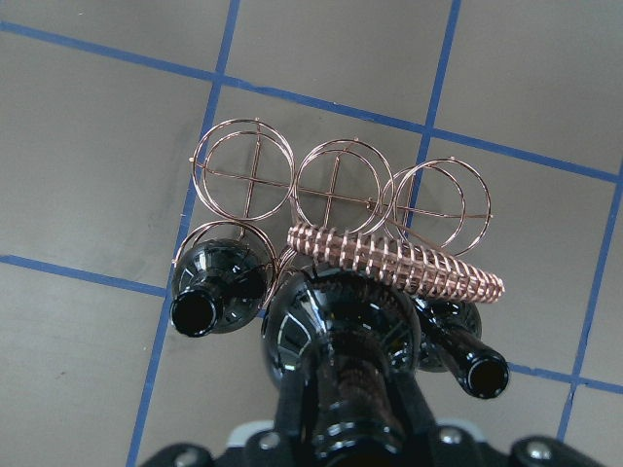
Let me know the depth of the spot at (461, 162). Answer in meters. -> 0.385 meters
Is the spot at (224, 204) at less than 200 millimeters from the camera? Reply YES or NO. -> NO
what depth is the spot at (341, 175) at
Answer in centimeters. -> 49.6 centimeters
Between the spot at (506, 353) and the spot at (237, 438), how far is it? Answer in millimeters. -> 473 millimeters
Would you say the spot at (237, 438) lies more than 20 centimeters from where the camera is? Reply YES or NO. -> NO
